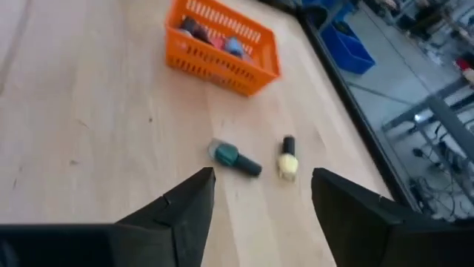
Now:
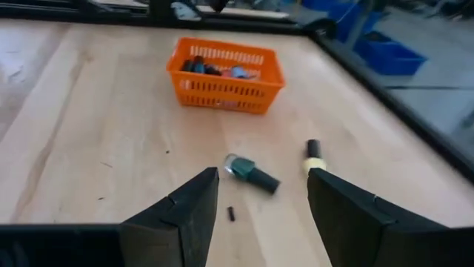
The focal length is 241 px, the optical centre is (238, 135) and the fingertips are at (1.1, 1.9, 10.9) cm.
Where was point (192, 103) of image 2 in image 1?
[181, 67]
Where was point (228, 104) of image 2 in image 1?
[218, 78]
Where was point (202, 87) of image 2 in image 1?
[198, 55]
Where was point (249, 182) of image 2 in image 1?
[230, 168]
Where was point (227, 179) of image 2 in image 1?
[210, 161]
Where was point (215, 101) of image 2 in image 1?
[206, 72]
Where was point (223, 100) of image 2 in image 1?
[214, 74]
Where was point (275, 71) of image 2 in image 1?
[272, 58]
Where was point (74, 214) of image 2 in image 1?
[38, 178]
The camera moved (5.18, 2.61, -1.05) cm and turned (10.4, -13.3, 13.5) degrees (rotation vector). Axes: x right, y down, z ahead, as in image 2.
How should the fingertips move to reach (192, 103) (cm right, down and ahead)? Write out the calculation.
Same point in image 1: (181, 67)
Lens distortion: small
With the camera's turn undone = (181, 67) rotated by (-10.4, 13.3, -13.5) degrees = (230, 121)
Shift in x = 230 - 192 = 38 px
Pixels from centre = 230 - 238 = -8 px
Depth = (focal length * move right - pixels from centre * move ahead) / shift = (241 * 5.18 - (-8) * (-1.05)) / 38 = (1248.38 - 8.4) / 38 = 1239.98 / 38 = 32.6 cm
Right of the camera = (x - centre x) * depth / focal length = (192 - 238) * 32.6 / 241 = -6.2 cm
Down from the camera = (y - centre y) * depth / focal length = (103 - 135) * 32.6 / 241 = -4.3 cm
From the fingertips = (right, down, depth) - fingertips = (-6.2, -4.3, 32.6) - (1.1, 1.9, 10.9) = (-7.3, -6.2, 21.7) cm
Between the fingers? no
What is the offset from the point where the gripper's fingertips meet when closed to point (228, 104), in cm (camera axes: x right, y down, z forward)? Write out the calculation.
Same point in image 1: (218, 78)
Lens distortion: small
With the camera's turn undone = (218, 78) rotated by (-10.4, 13.3, -13.5) degrees = (266, 122)
Shift in x = 266 - 228 = 38 px
Pixels from centre = 266 - 238 = 28 px
Depth = (focal length * move right - pixels from centre * move ahead) / shift = (241 * 5.18 - 28 * (-1.05)) / 38 = (1248.38 - (-29.4)) / 38 = 1277.78 / 38 = 33.6 cm
Right of the camera = (x - centre x) * depth / focal length = (228 - 238) * 33.6 / 241 = -1.4 cm
Down from the camera = (y - centre y) * depth / focal length = (104 - 135) * 33.6 / 241 = -4.3 cm
From the fingertips = (right, down, depth) - fingertips = (-1.4, -4.3, 33.6) - (1.1, 1.9, 10.9) = (-2.5, -6.2, 22.7) cm
Between the fingers? no
